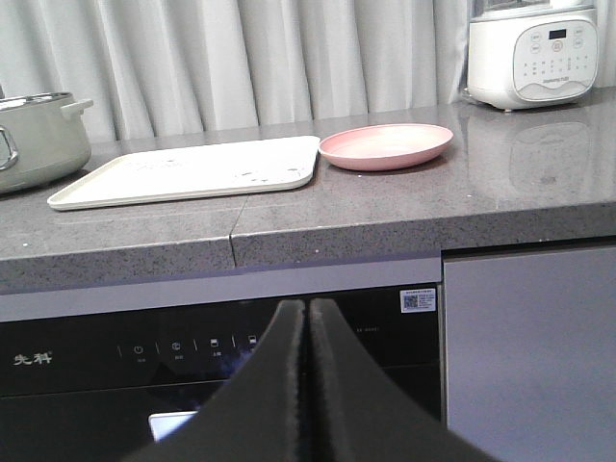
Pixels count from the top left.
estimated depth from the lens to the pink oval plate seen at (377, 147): 76.1 cm
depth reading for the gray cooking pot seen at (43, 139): 76.6 cm
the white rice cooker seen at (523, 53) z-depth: 83.4 cm
